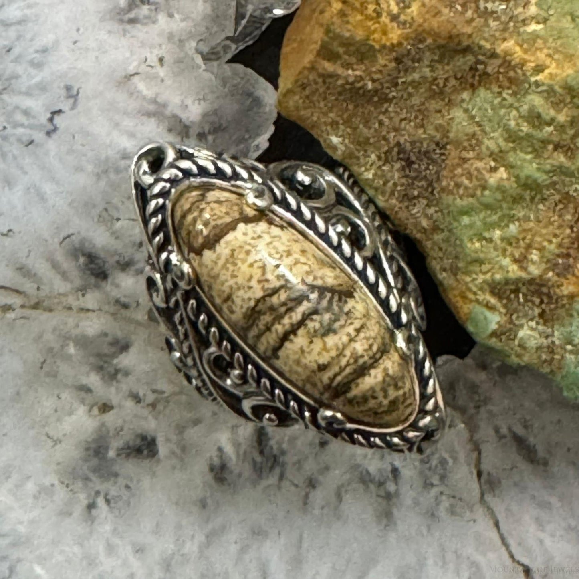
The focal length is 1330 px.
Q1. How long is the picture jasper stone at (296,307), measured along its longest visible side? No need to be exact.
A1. 21 mm

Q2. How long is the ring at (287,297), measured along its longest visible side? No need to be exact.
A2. 27 mm

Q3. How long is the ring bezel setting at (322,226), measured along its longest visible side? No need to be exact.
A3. 27 mm

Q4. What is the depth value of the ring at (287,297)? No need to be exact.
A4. 85 mm

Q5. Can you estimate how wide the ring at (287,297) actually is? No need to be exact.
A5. 17 mm

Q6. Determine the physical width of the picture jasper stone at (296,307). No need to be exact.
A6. 8 mm

